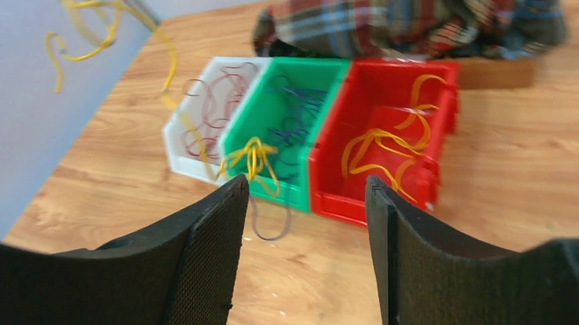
Prompt: Estimate how much forward motion is left before the fingertips come level with the green plastic bin at (318, 73).
1. 0.26 m
2. 0.15 m
3. 0.82 m
4. 0.47 m
Response: 1.

Prompt: What is the forward (approach-axis) distance from the jaw tips to the red plastic bin at (373, 104)?
1. 0.07 m
2. 0.45 m
3. 0.13 m
4. 0.24 m
Response: 4.

Prompt: sideways offset the red plastic bin at (373, 104) vs gripper
1. 0.07 m right
2. 0.07 m left
Response: 1.

